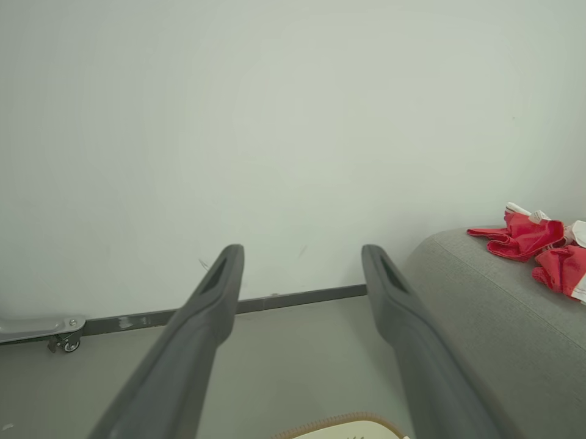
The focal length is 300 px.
Who's farther from the camera here, point (244, 324) or point (119, 203)?
point (244, 324)
Which has the larger distance to the camera, point (306, 80) or point (555, 311)?
point (306, 80)
What depth does the camera see point (258, 256) at, in m?
0.839
